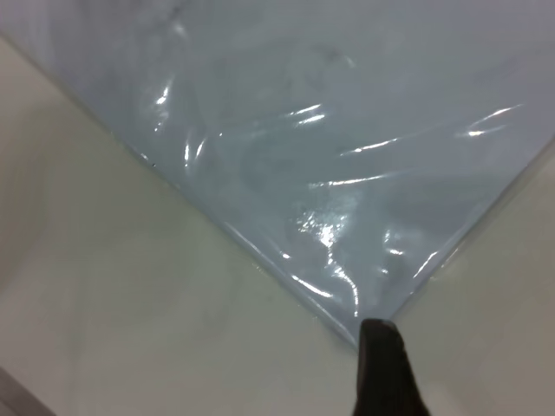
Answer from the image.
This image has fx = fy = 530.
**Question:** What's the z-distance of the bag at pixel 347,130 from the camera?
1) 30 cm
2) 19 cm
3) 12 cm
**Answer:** 1)

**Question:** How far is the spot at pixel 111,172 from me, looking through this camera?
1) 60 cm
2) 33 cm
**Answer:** 2)

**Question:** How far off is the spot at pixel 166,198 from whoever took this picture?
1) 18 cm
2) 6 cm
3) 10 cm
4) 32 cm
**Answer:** 4)

